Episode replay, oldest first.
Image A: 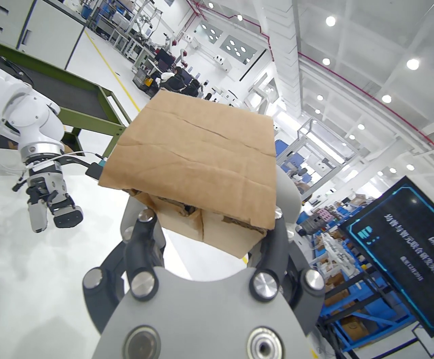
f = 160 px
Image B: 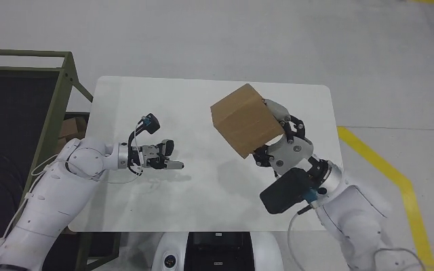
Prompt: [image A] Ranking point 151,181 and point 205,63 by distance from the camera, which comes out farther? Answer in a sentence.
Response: Comparing point 151,181 with point 205,63, the object at greater depth is point 205,63.

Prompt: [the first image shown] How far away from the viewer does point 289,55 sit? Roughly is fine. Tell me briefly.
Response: In camera coordinates, point 289,55 has a depth of 3.9 m.

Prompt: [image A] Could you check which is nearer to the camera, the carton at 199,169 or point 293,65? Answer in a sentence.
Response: Between the carton at 199,169 and point 293,65, the lens is nearest to the carton at 199,169.

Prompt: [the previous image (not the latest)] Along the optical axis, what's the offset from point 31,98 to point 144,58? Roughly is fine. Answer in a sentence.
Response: The depth offset of point 144,58 relative to point 31,98 is 4.6 m.

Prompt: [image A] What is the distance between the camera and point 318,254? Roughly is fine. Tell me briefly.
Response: The camera is separated from point 318,254 by 3.3 m.

